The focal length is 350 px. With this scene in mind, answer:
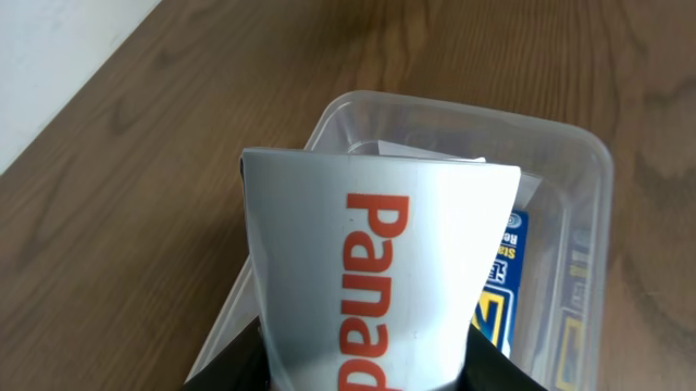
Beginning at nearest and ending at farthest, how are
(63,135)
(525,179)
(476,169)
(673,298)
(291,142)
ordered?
(476,169) < (525,179) < (673,298) < (291,142) < (63,135)

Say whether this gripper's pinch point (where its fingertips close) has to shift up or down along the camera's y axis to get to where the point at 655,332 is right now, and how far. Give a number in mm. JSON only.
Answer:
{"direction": "down", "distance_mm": 43}

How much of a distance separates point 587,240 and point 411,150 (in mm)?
97

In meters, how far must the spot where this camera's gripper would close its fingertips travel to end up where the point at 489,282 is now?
0.12

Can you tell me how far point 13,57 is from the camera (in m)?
0.33

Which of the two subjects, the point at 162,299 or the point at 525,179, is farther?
the point at 162,299

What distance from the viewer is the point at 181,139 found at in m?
0.33

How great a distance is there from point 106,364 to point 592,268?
297 mm

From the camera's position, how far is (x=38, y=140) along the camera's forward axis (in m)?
0.36

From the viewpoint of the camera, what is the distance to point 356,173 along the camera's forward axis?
0.198ft

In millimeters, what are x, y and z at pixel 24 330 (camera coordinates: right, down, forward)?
(-247, 102, 265)

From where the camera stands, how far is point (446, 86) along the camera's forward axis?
302mm

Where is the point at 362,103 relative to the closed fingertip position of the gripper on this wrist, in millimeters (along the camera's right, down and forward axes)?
(7, -82, 87)

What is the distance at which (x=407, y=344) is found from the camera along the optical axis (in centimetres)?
6.2

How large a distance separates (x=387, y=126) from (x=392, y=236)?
5.52 inches

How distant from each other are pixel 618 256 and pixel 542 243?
0.07 metres

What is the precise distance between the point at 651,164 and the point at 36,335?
18.08 inches

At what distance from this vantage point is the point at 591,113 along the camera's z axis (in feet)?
0.87

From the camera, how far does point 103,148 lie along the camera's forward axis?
0.34 meters

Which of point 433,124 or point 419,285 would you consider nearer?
point 419,285

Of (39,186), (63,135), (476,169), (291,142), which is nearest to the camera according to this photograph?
(476,169)

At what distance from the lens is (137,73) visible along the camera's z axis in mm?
385

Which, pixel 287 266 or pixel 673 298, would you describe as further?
pixel 673 298

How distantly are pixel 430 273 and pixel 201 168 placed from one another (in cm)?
28.7

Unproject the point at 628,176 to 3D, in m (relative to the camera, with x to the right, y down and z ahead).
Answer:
(0.189, -0.014, 0.239)

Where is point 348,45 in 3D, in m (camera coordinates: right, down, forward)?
(-0.003, -0.149, 0.347)

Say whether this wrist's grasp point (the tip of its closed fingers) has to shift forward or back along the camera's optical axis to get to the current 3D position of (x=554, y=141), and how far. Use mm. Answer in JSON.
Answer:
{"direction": "forward", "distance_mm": 61}
